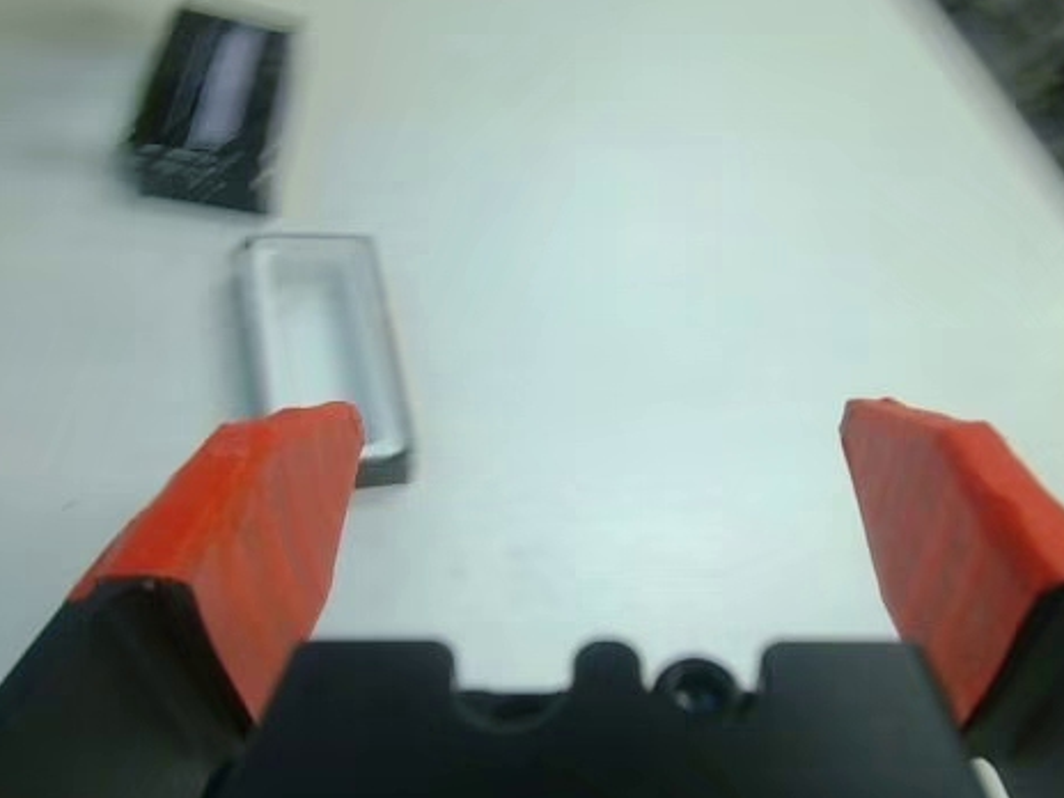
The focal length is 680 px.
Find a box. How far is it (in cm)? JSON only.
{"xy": [319, 347], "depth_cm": 26.7}
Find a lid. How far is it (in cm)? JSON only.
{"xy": [216, 102], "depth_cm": 28.1}
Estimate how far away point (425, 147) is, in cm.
34.5
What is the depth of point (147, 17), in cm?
32.4
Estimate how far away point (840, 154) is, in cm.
48.1
